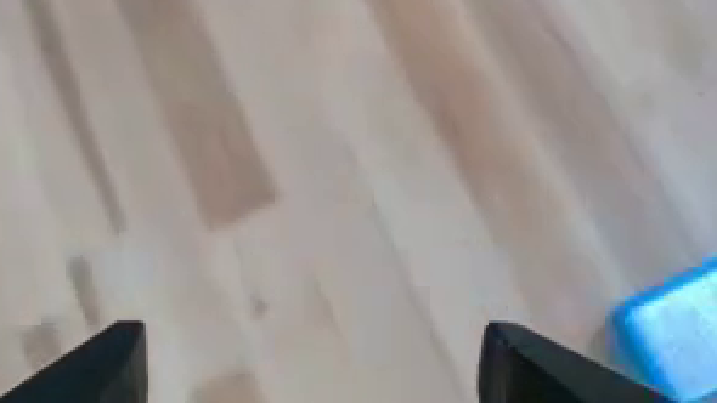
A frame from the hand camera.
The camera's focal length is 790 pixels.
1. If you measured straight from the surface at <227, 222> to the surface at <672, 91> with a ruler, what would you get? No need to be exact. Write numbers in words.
nine inches
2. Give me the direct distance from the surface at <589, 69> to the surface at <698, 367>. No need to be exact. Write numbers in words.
seven inches
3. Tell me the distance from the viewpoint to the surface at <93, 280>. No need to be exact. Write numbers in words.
seventeen inches
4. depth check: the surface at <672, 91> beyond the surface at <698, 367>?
yep
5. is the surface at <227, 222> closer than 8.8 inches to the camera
nope
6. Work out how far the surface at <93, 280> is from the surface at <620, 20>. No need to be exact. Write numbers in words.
twelve inches
